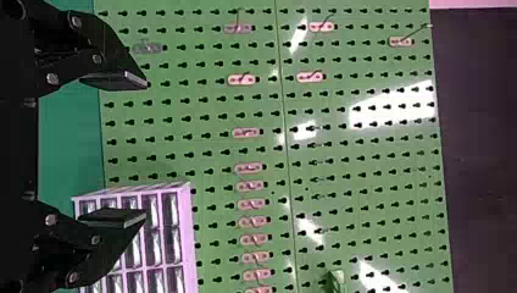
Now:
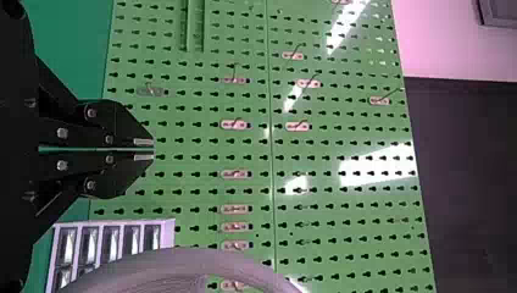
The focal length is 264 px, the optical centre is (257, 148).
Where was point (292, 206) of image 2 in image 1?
[306, 162]
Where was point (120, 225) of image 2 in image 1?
[136, 195]
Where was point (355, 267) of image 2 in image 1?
[369, 217]
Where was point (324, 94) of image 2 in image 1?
[339, 38]
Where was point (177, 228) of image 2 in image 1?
[193, 191]
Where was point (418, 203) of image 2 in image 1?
[437, 151]
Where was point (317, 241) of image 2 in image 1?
[332, 194]
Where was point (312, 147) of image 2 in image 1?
[326, 98]
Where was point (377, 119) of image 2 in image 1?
[397, 63]
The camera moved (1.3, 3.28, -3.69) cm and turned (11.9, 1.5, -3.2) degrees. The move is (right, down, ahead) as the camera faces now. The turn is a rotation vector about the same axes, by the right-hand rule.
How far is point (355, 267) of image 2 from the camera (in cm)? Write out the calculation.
In image 1: (369, 217)
Lens distortion: small
Without the rotation = (369, 217) rotated by (-11.9, -1.5, 3.2) degrees = (364, 285)
Disparity in y = 285 − 267 = 18 px
Pixels from centre = 285 − 148 = 137 px
Depth = (focal length × move down − pixels from centre × move ahead) / disparity = (264 × 3.28 − 137 × (-3.69)) / 18 = (865.92 − (-505.53)) / 18 = 1371.45 / 18 = 76.2 cm
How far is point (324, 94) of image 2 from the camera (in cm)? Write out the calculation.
In image 1: (339, 38)
Lens distortion: small
Without the rotation = (339, 38) rotated by (-11.9, -1.5, 3.2) degrees = (331, 103)
Disparity in y = 103 − 94 = 9 px, too small to triangulate
Estimated depth ≈ 87.6 cm
